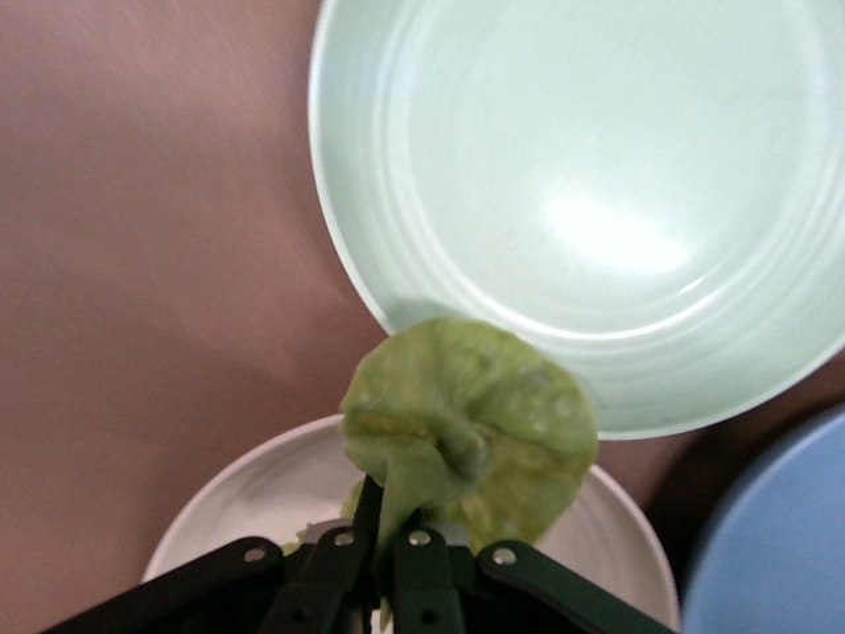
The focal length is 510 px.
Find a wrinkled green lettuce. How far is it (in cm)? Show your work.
Location: (473, 432)
Edge pixels: (348, 452), (590, 413)
Apparent size = √((590 − 348)² + (452 − 413)²) = 245 px
True size ≈ 7.2 cm
Depth = focal length × true size / apparent size = 510 × 7.2 / 245 = 15.0 cm
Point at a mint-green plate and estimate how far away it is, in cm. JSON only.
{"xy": [605, 178], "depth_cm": 17.5}
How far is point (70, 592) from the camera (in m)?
0.206
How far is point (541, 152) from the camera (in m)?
0.173
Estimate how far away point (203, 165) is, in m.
0.177
